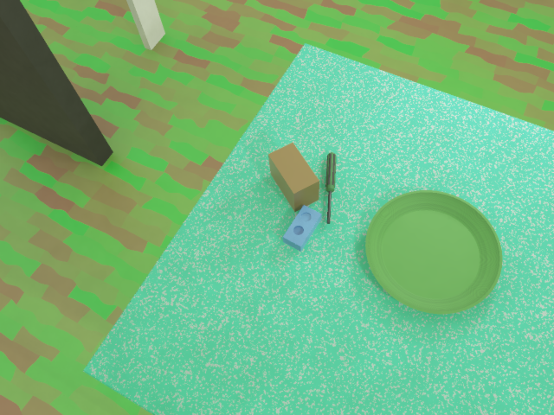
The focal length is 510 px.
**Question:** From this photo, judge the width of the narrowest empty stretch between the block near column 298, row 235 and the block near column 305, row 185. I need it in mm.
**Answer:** 5 millimeters.

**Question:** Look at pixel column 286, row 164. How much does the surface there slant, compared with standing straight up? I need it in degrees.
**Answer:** 90 degrees.

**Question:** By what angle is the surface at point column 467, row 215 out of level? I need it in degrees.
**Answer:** 35 degrees.

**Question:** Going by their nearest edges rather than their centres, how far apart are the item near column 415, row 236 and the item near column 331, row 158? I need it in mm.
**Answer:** 65 millimeters.

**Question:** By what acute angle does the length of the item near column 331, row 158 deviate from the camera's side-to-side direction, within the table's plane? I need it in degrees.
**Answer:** 85 degrees.

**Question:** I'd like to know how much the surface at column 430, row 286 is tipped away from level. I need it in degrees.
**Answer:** 0 degrees.

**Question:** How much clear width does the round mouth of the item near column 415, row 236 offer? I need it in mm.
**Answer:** 206 millimeters.

